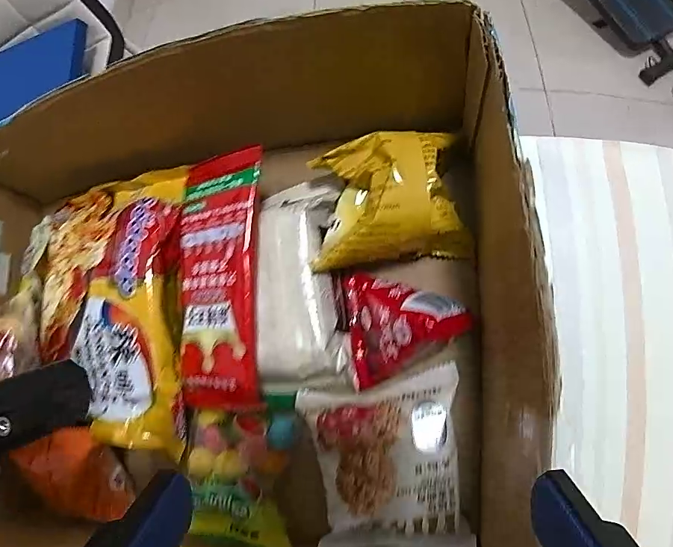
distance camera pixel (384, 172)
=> about 8.1 inches
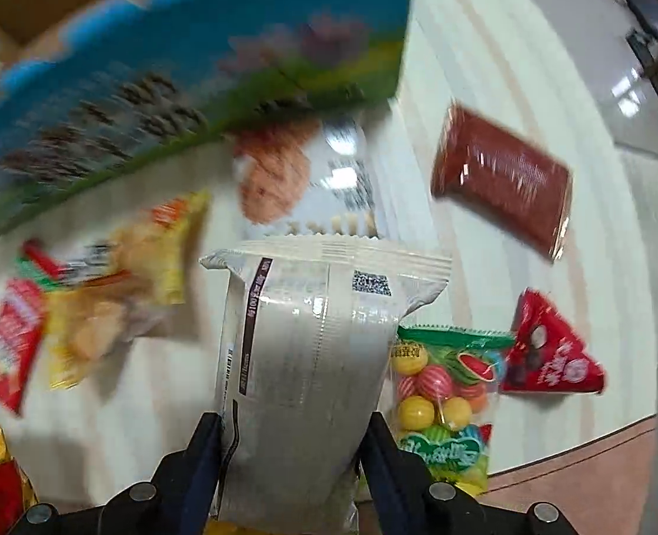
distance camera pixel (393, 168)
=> about 7.9 inches
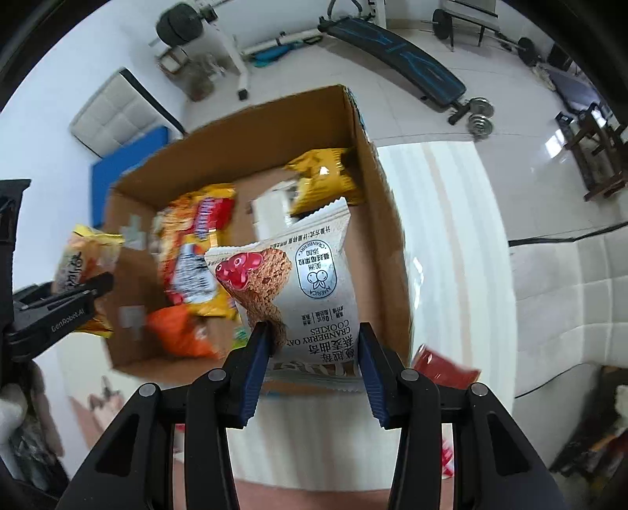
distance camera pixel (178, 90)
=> about 46.8 inches
